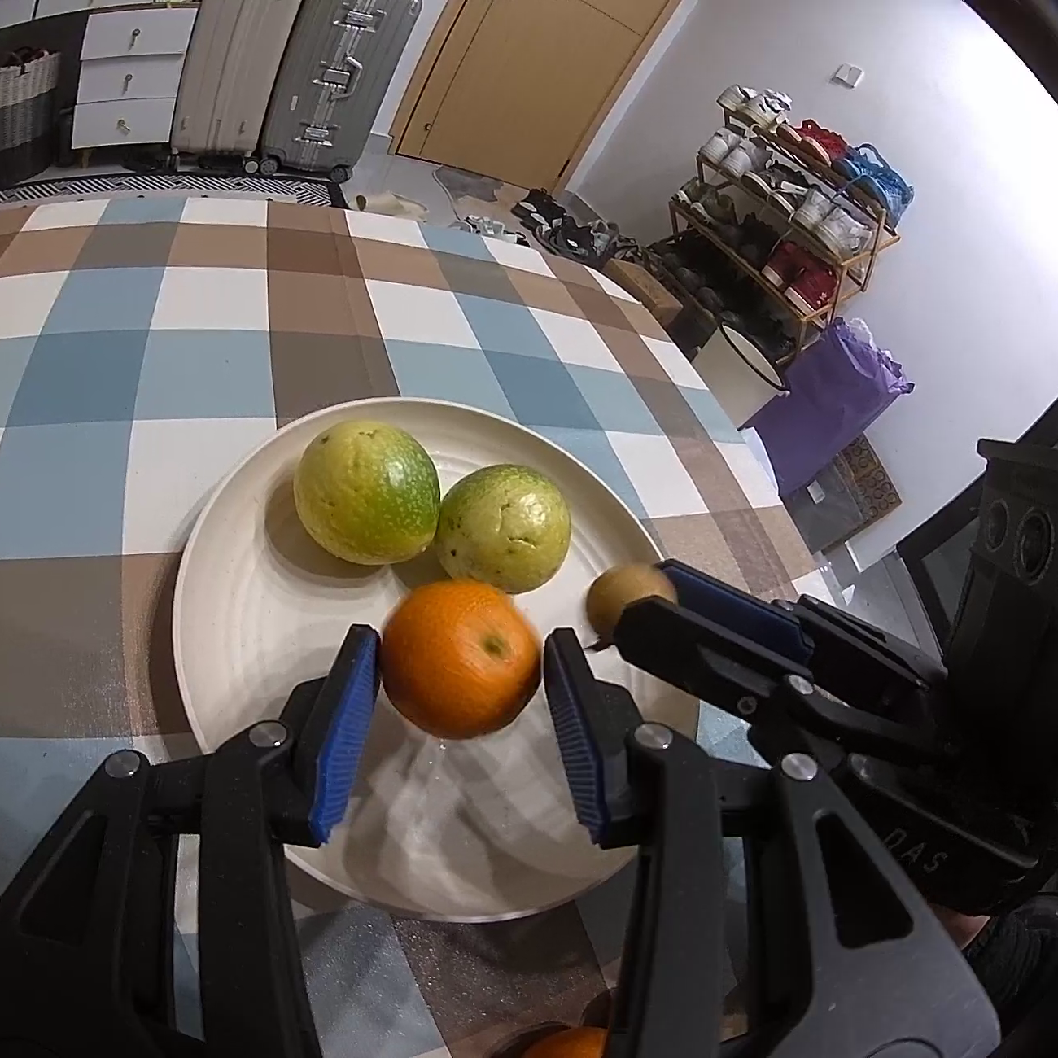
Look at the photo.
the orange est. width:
1.6 inches.
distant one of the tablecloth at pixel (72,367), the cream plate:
The tablecloth.
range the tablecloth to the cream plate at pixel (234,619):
6.3 inches.
